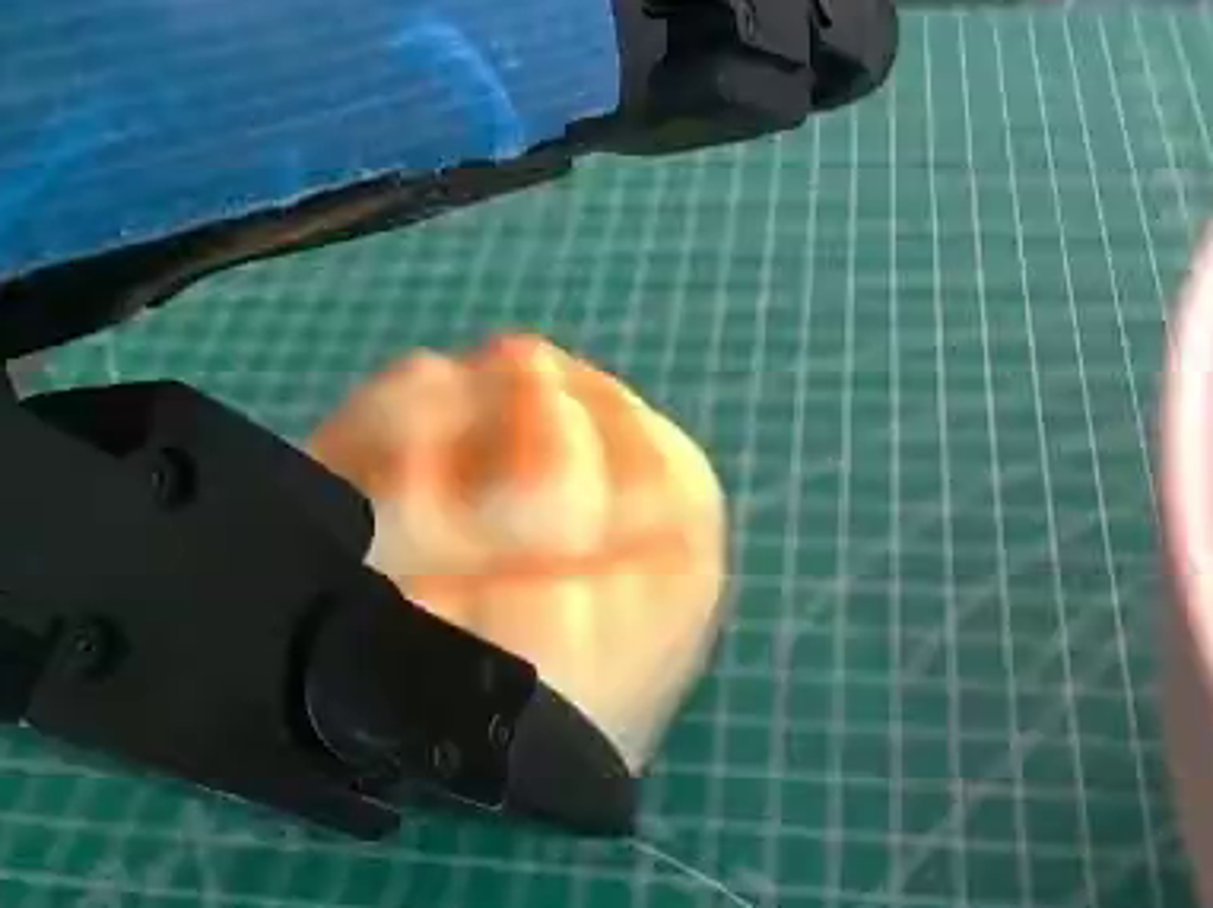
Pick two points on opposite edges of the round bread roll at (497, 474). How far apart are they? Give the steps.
Actual span ≈ 6.6 cm
Endpoints: (372, 377), (714, 642)
Span in pixels = √((714 − 372)² + (642 − 377)²) = 433 px
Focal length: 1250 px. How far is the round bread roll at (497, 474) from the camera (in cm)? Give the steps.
Distance from the camera = focal length × actual span ÷ span in pixels = 1250 × 6.6 ÷ 433 = 19.1 cm
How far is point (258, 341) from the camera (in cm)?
26.7
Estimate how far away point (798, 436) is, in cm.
23.7
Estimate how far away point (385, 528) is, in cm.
17.4
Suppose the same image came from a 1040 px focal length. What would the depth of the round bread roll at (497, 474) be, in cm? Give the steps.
Distance from the camera = focal length × actual span ÷ span in pixels = 1040 × 6.6 ÷ 433 = 15.9 cm
